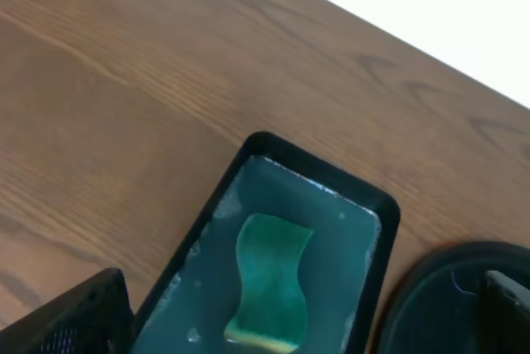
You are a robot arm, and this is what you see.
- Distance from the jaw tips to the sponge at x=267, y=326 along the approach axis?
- The sponge is 19.6 centimetres ahead.
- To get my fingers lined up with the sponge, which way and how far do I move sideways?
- I'd say 3.0 centimetres left.
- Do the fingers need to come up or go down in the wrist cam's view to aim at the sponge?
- It's down.
